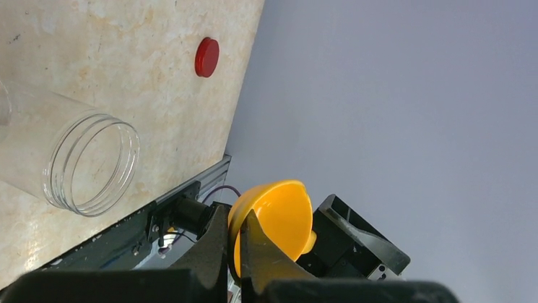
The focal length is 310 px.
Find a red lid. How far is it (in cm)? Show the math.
Position in the image: (207, 56)
Opposite edges: (203, 76), (210, 38)
Span in the image = √((210 - 203)² + (76 - 38)²) = 39 px
Physical span ≈ 6.0 cm
Depth = focal length · physical span / span in the image = 310 · 6.0 / 39 = 47.7 cm
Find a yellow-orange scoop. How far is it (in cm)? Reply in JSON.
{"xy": [279, 200], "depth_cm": 15.9}
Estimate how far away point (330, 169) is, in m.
0.814
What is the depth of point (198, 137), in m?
0.632
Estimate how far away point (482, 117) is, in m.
0.678
